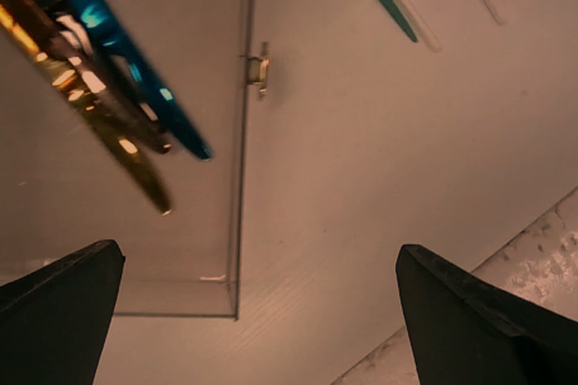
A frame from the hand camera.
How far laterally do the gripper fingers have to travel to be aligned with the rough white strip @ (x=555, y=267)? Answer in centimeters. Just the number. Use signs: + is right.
23.9
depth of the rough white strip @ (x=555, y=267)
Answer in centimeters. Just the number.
41.2
